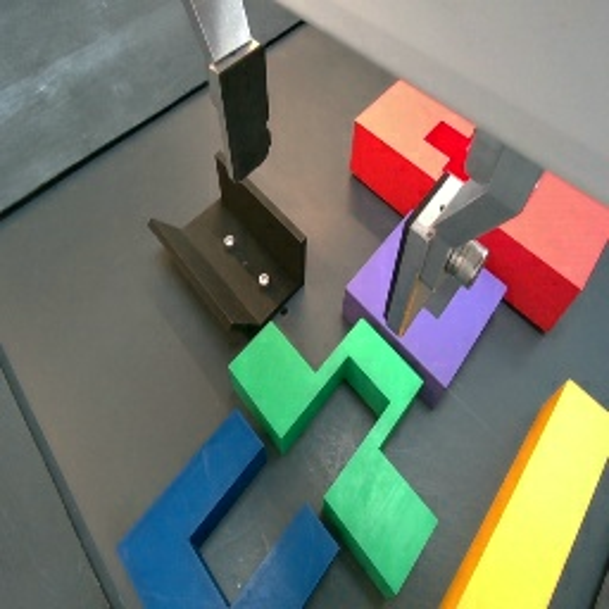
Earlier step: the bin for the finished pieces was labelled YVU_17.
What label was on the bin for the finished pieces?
It was labelled YVU_17.

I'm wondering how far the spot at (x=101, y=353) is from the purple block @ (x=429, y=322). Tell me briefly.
Straight line: 279 mm.

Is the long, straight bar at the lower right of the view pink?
No, the long bar at the lower right is yellow.

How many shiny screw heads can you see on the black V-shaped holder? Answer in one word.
Two

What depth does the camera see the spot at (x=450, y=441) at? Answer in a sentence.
It's 289 mm away.

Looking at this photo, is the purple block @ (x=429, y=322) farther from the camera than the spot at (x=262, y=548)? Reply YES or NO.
YES.

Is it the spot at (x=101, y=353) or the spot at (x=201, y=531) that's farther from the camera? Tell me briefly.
Looks like the spot at (x=101, y=353).

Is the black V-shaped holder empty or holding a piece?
It is empty.

